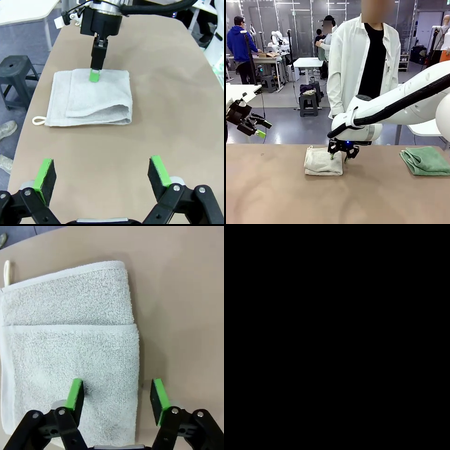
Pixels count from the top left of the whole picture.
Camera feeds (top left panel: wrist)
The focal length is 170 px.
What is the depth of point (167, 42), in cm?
60.7
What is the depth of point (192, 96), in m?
0.446
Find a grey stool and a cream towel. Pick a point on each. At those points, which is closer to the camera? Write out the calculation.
Grey stool: pixel (16, 70), depth ≈ 114.8 cm
Cream towel: pixel (93, 101), depth ≈ 42.0 cm
Compare the depths: 42.0 < 114.8
Closer to the camera: cream towel
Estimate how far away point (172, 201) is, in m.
0.082
